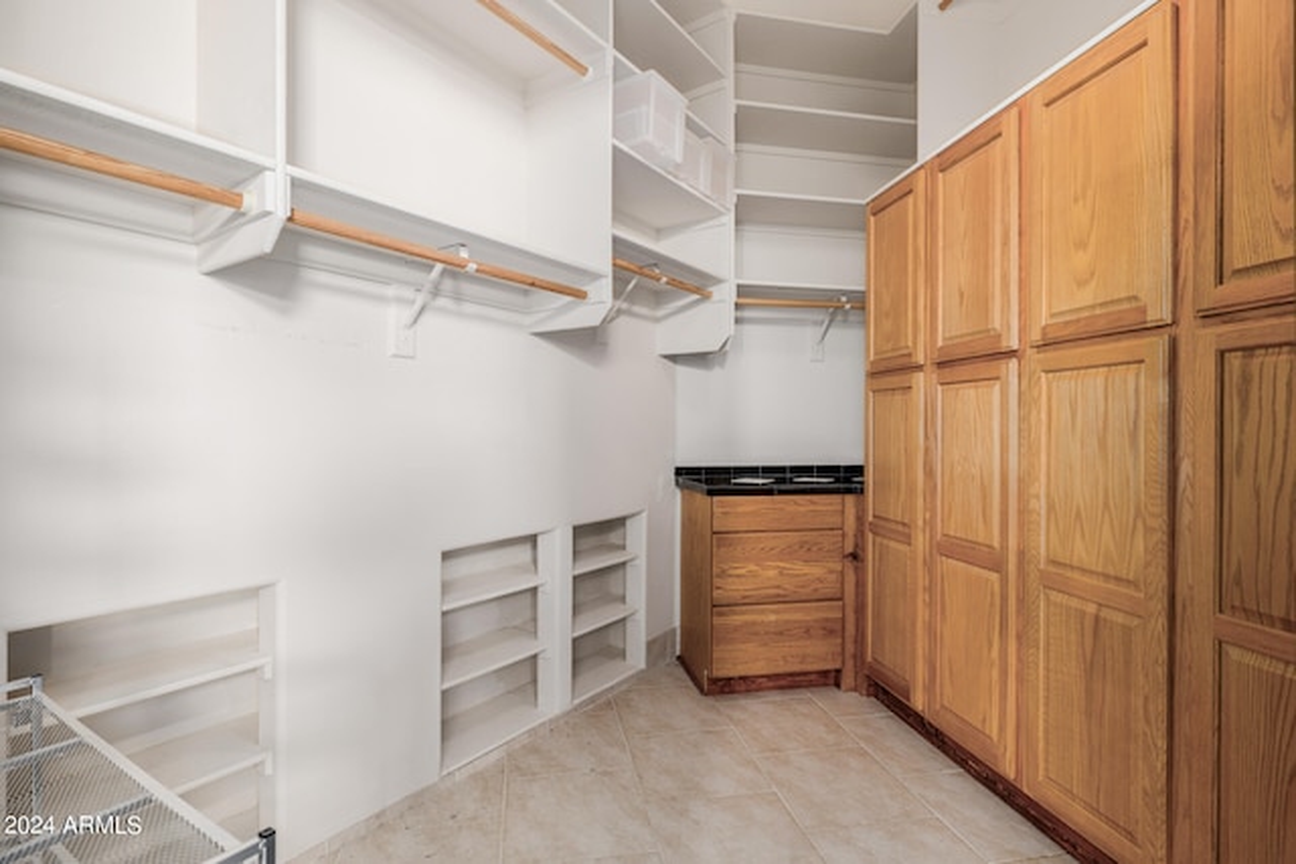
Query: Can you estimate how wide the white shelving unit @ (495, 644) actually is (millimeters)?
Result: Roughly 424mm.
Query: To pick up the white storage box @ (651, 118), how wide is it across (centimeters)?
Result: Roughly 34.9cm.
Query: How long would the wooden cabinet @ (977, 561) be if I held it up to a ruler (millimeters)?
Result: Roughly 1298mm.
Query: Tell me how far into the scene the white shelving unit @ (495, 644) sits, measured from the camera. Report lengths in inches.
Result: Roughly 114.1in.
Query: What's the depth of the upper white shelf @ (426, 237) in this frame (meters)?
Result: Roughly 2.156m.
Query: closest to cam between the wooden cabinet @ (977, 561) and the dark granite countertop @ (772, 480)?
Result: The wooden cabinet.
